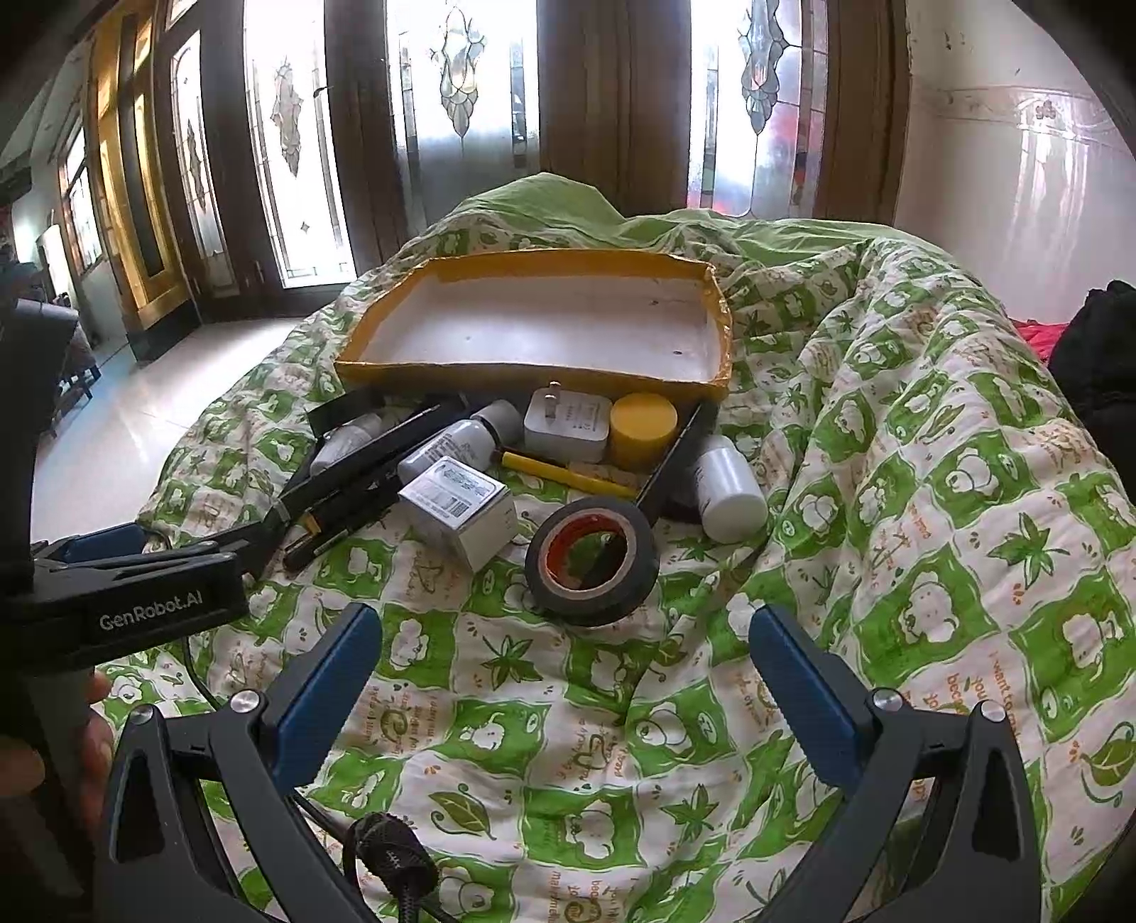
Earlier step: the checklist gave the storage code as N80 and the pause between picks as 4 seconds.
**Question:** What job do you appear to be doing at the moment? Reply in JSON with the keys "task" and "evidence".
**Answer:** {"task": "probably sorting small items into an open box", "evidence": "assorted loose items lie beside an empty box, with open gripper jaws facing them"}

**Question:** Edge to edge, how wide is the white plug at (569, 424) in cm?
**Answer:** 5.1

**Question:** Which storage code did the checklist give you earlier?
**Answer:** The checklist gave the storage code as N80.

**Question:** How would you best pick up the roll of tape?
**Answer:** I'd close my jaws gently on opposite sides of its outer edge and lift it straight up, taking care not to drag the quilt along.

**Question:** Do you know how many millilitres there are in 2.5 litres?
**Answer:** There are 2,500 millilitres in 2.5 litres.

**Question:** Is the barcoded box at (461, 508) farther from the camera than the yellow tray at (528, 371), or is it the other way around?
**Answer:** yellow tray

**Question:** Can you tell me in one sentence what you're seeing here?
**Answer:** An empty, shallow yellow-edged box sits on a green and white patterned quilt, with a pile of small items such as bottles, a roll of black tape and a charger in front of it, and gripper jaws in the foreground.

